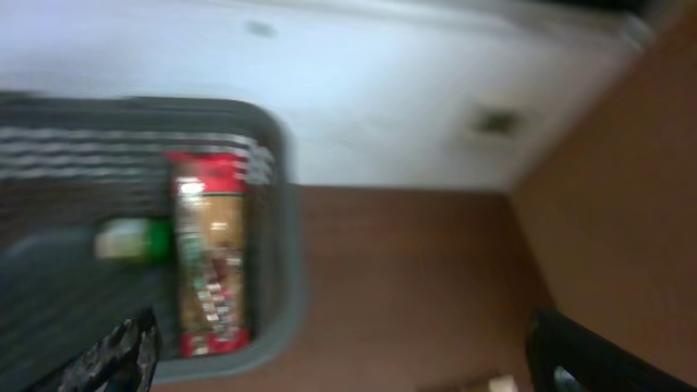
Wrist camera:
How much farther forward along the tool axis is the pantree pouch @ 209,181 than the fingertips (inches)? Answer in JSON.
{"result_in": 14}

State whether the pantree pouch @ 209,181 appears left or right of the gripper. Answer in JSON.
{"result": "left"}

